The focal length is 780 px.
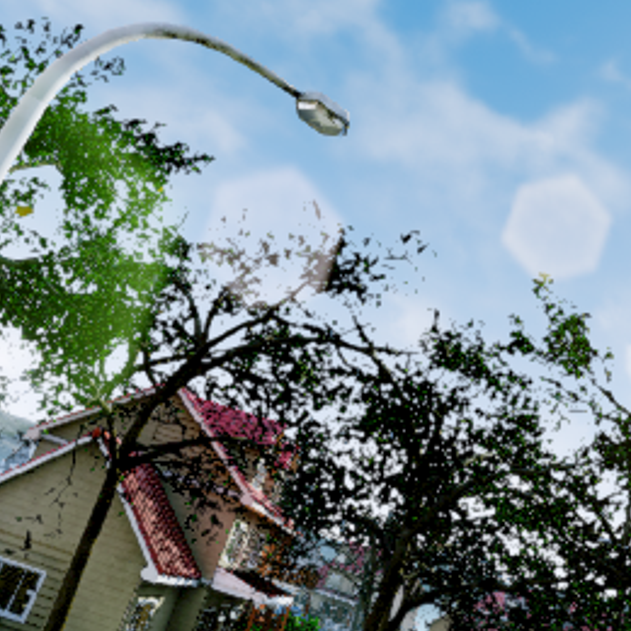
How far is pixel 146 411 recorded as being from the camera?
2344 centimetres

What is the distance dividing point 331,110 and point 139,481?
2226 centimetres

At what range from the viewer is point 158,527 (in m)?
26.9

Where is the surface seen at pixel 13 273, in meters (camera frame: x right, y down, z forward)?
(-13.86, -2.34, 39.57)

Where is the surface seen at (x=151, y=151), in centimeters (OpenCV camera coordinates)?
(-906, -979, 4627)

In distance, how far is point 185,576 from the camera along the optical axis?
27.3m

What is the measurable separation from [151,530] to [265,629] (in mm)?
9808

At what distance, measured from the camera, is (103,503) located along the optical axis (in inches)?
894

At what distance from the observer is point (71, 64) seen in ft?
20.3

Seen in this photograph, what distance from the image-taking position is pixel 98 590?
2495cm

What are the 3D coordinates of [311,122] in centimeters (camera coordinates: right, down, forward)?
(2, -190, 744)

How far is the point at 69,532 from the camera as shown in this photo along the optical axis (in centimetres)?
2561

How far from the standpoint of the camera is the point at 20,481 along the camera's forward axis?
86.3ft

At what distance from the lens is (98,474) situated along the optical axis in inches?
1027
